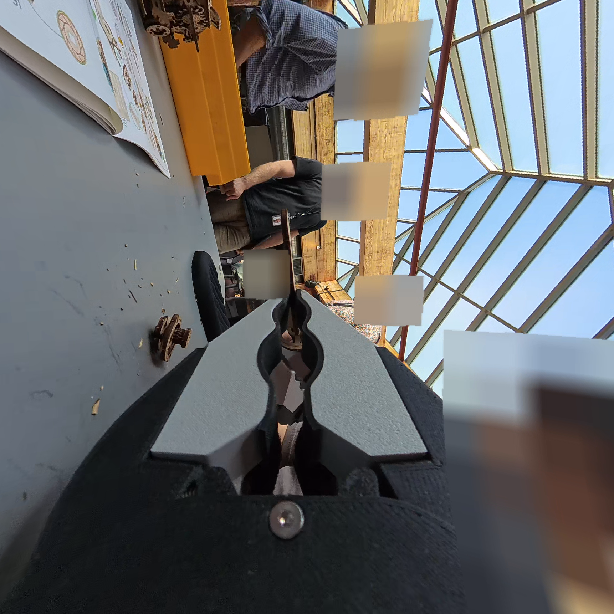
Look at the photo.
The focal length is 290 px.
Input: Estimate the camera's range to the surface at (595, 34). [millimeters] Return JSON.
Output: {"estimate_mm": 3734}
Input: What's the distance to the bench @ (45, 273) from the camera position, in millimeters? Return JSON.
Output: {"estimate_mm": 88}
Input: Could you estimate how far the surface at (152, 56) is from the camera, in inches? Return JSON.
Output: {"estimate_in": 13.5}
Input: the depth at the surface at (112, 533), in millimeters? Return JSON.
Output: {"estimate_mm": 45}
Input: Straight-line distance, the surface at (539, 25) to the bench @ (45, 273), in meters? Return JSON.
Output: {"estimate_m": 6.311}
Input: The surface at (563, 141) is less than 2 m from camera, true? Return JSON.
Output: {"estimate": false}
